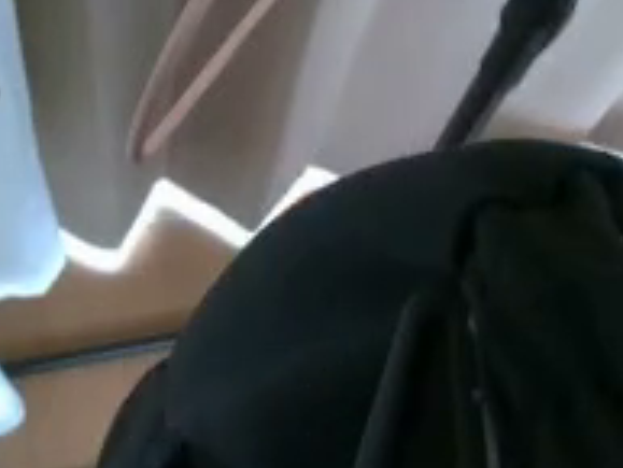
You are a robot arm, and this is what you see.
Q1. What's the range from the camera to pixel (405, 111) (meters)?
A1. 1.218 meters.

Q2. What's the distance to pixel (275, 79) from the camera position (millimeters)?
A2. 1050 millimeters.

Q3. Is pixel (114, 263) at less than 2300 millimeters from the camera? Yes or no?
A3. Yes.

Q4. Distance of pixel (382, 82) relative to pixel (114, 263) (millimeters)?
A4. 414 millimeters.

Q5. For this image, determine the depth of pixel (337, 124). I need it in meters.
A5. 1.296 meters.

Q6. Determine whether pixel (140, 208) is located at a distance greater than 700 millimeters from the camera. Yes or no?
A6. Yes.

